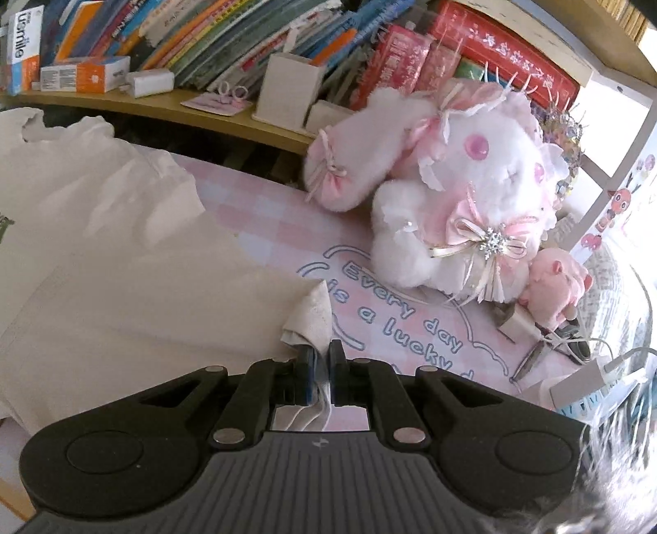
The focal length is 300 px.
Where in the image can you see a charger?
(575, 382)

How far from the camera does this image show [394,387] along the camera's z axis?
0.08 meters

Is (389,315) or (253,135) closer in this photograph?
(389,315)

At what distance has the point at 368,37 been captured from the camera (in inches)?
9.55

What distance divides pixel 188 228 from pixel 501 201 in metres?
0.23

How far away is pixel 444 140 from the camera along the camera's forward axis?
18.2 cm

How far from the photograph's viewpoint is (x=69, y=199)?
0.18m

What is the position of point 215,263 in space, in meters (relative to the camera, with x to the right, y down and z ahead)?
(-0.069, -0.007, 0.200)

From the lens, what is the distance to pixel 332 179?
245mm

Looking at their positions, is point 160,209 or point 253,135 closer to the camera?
point 160,209

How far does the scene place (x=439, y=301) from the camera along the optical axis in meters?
0.24

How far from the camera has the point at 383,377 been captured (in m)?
0.08

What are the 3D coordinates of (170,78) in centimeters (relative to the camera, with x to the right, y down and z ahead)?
(-17.3, -22.9, 27.5)

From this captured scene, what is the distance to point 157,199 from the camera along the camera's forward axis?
20.3 cm

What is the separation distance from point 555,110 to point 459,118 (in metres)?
0.20

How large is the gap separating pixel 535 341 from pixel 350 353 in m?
0.19

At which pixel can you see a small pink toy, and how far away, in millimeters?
(554, 284), 206 millimeters

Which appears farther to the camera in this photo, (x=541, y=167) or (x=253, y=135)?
(x=253, y=135)

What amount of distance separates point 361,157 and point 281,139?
0.10 metres
